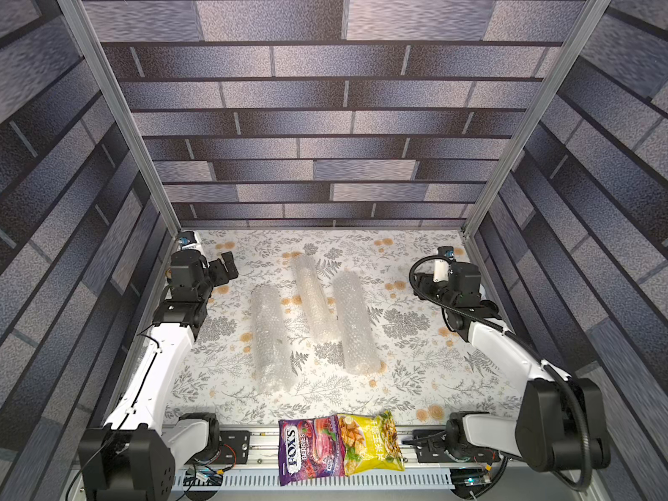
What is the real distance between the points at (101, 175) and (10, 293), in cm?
38.3
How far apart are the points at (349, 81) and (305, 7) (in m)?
0.20
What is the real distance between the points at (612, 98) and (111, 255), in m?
1.29
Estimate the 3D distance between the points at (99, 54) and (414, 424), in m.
1.24
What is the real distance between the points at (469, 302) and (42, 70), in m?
1.03
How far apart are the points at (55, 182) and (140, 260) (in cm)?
39.1
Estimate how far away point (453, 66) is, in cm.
83.0
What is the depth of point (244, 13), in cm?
73.5
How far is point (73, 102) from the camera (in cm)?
72.9
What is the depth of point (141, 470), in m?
0.39
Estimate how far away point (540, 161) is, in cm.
89.2
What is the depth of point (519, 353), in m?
0.51
